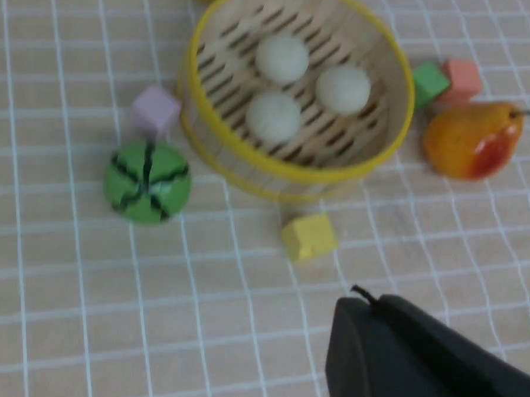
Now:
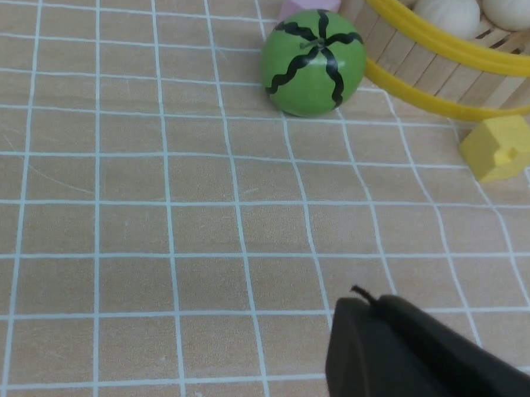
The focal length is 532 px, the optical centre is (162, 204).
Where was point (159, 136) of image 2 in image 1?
[15, 252]
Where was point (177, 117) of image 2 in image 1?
[33, 232]
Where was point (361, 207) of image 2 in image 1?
[188, 303]
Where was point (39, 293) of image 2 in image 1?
out of view
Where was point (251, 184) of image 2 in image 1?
[95, 290]
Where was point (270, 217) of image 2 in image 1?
[110, 322]
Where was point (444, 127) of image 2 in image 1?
[269, 212]
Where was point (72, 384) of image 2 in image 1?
out of view
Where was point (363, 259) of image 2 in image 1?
[184, 351]
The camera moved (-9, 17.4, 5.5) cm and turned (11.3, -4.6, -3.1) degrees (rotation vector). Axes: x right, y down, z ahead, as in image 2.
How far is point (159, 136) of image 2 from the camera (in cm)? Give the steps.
Match in image 1: (15, 252)
Lens distortion: small
Without the rotation = (15, 252) rotated by (-11.3, 4.6, 3.1) degrees = (50, 352)
Parallax in y = 352 - 136 = 216 px
Pixels from centre = 352 - 204 = 148 px
Depth = (focal length * move down - pixels from centre * move ahead) / parallax = (532 * 17.4 - 148 * 5.5) / 216 = (9256.8 - 814) / 216 = 8442.8 / 216 = 39.1 cm
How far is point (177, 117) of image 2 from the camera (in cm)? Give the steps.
Match in image 1: (33, 232)
Lens distortion: small
Without the rotation = (33, 232) rotated by (-11.3, 4.6, 3.1) degrees = (70, 332)
Parallax in y = 332 - 117 = 215 px
Pixels from centre = 332 - 204 = 128 px
Depth = (focal length * move down - pixels from centre * move ahead) / parallax = (532 * 17.4 - 128 * 5.5) / 215 = (9256.8 - 704) / 215 = 8552.8 / 215 = 39.8 cm
